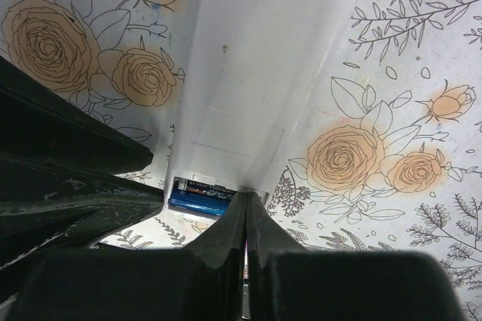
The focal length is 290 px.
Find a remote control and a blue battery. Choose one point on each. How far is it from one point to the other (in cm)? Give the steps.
Remote control: pixel (256, 81), depth: about 12.1 cm
Blue battery: pixel (201, 196), depth: about 14.9 cm
Difference across the image: about 5.8 cm
Depth difference = 14.9 - 12.1 = 2.8 cm
Distance = sqrt(difference across the image^2 + depth difference^2) = sqrt(5.8^2 + 2.8^2) = 6.4 cm
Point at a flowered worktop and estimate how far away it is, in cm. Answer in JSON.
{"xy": [397, 100], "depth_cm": 13.6}
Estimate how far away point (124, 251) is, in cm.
3.4
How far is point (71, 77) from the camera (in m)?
0.132
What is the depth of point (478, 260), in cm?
19.1
